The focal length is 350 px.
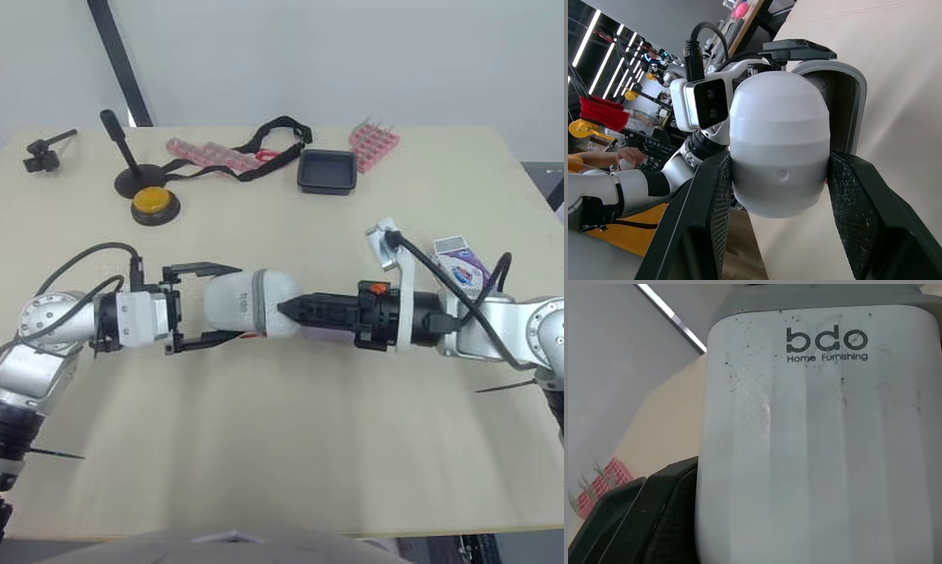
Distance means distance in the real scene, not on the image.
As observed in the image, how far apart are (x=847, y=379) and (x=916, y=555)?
3.9cm

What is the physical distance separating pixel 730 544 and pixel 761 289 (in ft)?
0.212

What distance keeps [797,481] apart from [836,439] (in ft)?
0.039

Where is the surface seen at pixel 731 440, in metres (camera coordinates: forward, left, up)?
(0.076, 0.005, -0.004)

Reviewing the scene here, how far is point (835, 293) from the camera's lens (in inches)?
3.40

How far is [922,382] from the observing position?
74 mm

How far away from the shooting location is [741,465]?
0.073 m

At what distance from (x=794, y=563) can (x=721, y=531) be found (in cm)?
1.6

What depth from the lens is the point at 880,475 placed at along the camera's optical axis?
0.217 feet

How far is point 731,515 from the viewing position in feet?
0.230

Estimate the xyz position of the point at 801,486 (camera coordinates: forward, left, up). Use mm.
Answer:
(68, -9, -13)

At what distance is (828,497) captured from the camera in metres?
0.066

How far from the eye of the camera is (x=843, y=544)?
0.063 meters

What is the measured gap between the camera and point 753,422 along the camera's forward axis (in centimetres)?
7.6

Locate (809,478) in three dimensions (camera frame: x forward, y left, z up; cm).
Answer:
(6.8, -1.1, -1.1)

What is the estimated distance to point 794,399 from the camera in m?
0.075

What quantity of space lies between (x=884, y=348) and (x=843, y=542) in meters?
0.044

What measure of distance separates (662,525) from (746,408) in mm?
30
